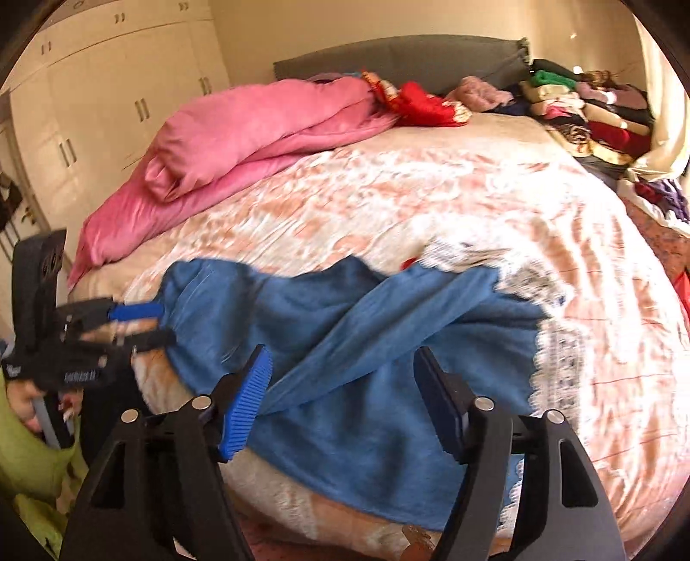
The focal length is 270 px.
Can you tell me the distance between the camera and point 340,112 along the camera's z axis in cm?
86.7

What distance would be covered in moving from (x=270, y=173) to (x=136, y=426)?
0.802 meters

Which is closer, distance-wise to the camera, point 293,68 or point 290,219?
point 290,219

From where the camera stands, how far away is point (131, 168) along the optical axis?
1.562m

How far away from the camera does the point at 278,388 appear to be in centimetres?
22.1

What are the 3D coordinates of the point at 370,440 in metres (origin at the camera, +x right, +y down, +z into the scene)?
(0.022, 0.122, 0.180)

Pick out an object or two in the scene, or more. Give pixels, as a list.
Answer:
- grey headboard (410, 56)

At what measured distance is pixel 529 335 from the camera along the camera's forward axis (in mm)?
194

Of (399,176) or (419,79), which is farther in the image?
(419,79)

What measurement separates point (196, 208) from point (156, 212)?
0.382 feet

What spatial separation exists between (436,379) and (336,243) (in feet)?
1.012

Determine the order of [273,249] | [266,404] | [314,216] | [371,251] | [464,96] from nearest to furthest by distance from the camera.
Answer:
[266,404] < [371,251] < [273,249] < [314,216] < [464,96]

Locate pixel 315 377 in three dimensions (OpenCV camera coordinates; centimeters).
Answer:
(-2.3, 8.1, 21.8)

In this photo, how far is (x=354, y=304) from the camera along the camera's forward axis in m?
0.256

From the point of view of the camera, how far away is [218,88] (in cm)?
205.0

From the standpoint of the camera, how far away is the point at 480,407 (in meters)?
0.067

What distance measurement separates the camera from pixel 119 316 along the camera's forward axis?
187mm

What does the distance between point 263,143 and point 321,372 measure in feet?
2.038
